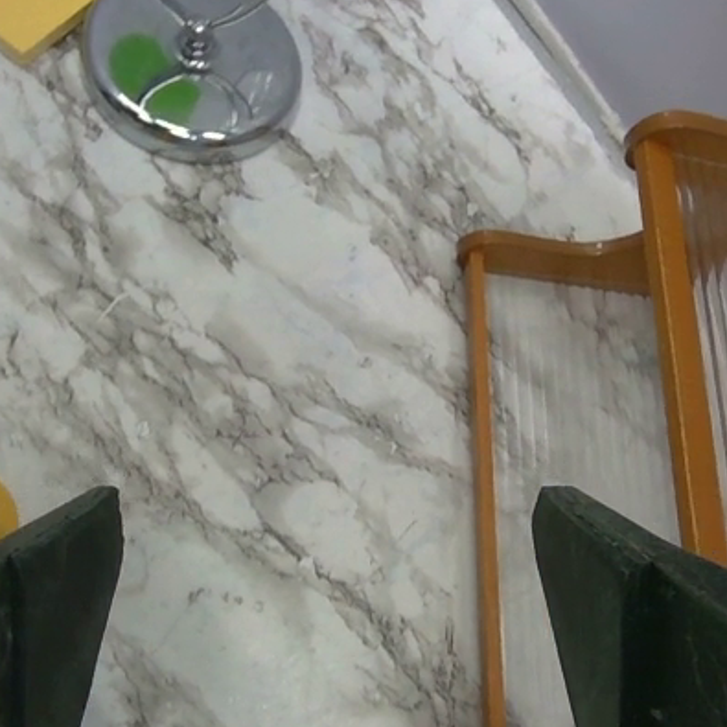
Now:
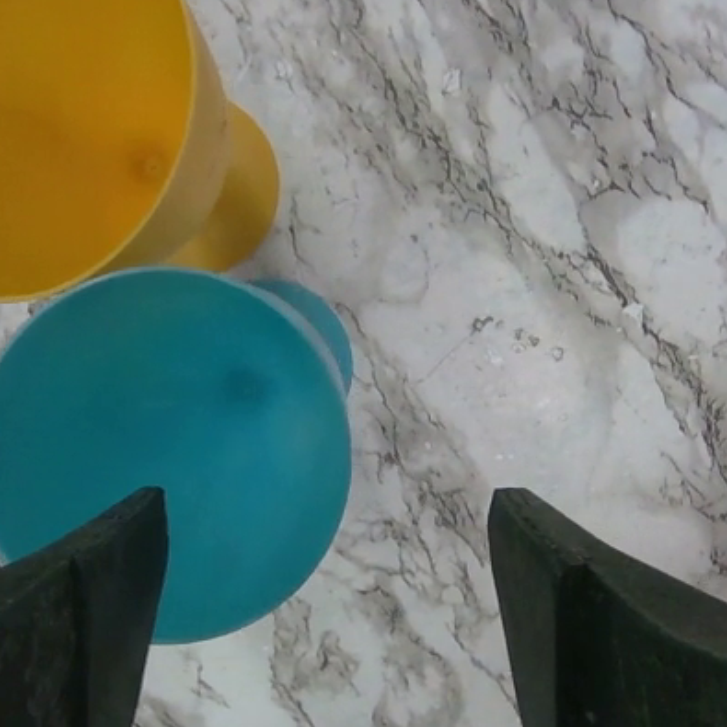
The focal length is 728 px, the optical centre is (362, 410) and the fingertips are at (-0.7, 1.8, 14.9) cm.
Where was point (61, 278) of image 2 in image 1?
out of view
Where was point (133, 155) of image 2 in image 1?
out of view
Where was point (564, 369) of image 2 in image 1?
[265, 617]
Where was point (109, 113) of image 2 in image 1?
out of view
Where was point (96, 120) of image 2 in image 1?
out of view
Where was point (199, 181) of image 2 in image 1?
out of view
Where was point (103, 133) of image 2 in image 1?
out of view
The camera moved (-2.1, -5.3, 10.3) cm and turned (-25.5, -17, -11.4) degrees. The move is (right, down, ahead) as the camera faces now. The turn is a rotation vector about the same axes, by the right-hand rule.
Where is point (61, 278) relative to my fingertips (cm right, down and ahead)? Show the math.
Match in image 1: out of view, so can't triangulate
Depth ≈ 16.9 cm
Right of the camera = (x − centre x) × depth ÷ focal length = (61 − 362) × 16.9 ÷ 728 = -7.0 cm
Down from the camera = (y − centre y) × depth ÷ focal length = (278 − 410) × 16.9 ÷ 728 = -3.1 cm
Offset = (right, down, depth) − fingertips = (-7.0, -3.1, 16.9) − (-0.7, 1.8, 14.9) = (-6.3, -4.9, 2.0) cm
Is that point where the fingertips would close? no
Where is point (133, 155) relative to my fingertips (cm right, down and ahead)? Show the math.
Match in image 1: out of view, so can't triangulate
Depth ≈ 24.3 cm
Right of the camera = (x − centre x) × depth ÷ focal length = (133 − 362) × 24.3 ÷ 728 = -7.6 cm
Down from the camera = (y − centre y) × depth ÷ focal length = (155 − 410) × 24.3 ÷ 728 = -8.5 cm
Offset = (right, down, depth) − fingertips = (-7.6, -8.5, 24.3) − (-0.7, 1.8, 14.9) = (-6.9, -10.3, 9.4) cm
Is that point where the fingertips would close? no
